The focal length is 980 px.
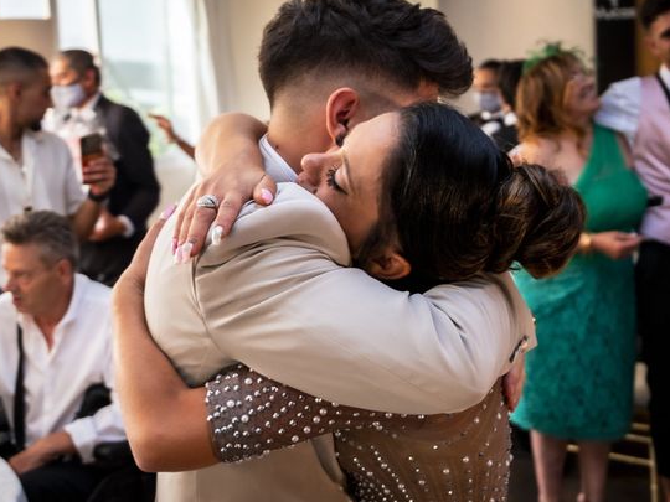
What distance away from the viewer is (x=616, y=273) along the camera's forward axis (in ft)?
10.5

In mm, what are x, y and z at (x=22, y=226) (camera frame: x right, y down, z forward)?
(-909, -72, 2854)

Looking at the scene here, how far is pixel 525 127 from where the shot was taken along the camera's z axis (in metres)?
3.27

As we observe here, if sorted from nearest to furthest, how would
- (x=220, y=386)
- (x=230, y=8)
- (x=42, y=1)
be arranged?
(x=220, y=386), (x=42, y=1), (x=230, y=8)

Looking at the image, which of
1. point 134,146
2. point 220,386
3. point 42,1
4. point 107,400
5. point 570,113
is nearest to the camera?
point 220,386

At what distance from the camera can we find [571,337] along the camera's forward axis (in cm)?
324

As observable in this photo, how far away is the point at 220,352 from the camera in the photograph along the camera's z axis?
40.2 inches

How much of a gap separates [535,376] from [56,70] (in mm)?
2768

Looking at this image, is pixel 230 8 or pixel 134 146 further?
pixel 230 8

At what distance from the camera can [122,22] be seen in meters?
7.45

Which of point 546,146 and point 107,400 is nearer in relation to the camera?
point 107,400

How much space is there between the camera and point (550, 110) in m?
3.20

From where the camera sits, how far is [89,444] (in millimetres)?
2573

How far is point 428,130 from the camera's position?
992 millimetres

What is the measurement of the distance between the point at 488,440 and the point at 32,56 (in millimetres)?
3251

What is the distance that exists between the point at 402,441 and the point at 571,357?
7.59ft

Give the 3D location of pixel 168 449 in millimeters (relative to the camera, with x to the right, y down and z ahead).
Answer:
(-169, 200, 991)

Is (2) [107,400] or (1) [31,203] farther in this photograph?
(1) [31,203]

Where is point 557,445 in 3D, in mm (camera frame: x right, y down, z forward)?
(767, 671, 3401)

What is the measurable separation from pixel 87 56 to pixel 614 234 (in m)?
2.73

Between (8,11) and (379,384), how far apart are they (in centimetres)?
522

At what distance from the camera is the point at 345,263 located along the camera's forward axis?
40.0 inches

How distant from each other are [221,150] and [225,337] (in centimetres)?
35
